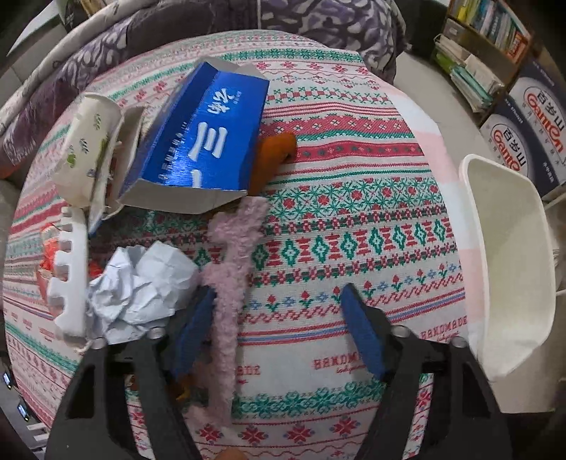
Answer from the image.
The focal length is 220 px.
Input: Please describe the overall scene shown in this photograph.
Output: A table covered with a patterned cloth holds a cluster of assorted items on its left side, and dark gripper fingers reach in from the bottom. An empty-looking white container stands to the right of the table. Shelves with books and printed boxes are visible in the upper right, and dark patterned fabric lies in the background at the upper left.
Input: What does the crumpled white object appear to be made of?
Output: It appears to be made of paper.
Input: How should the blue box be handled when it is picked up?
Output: Grip its sides gently to avoid crushing it.
Input: What's the depth to the pink fuzzy strip at (230,283), in mm? Reply in plain English.
Output: Approximately 116 mm.
Input: is the blue carton at (205,142) behind the patterned tablecloth at (354,219) depth-wise
Output: no
Input: The patterned tablecloth at (354,219) is how far from pixel (310,403), in mm? Reply in plain English.
Output: My estimate is 115 mm.
